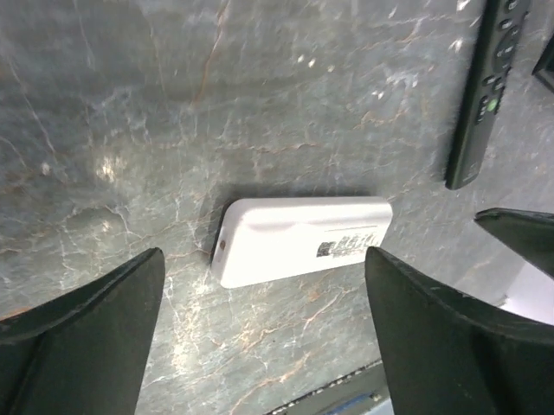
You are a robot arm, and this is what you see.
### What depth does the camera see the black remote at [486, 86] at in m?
0.264

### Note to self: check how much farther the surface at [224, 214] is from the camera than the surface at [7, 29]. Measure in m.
0.086

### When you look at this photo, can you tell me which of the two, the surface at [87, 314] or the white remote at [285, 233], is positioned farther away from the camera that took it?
white remote at [285, 233]

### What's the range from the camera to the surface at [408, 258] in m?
0.359

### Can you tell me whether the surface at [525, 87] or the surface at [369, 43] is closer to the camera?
surface at [369, 43]

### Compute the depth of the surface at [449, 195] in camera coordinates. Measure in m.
0.348

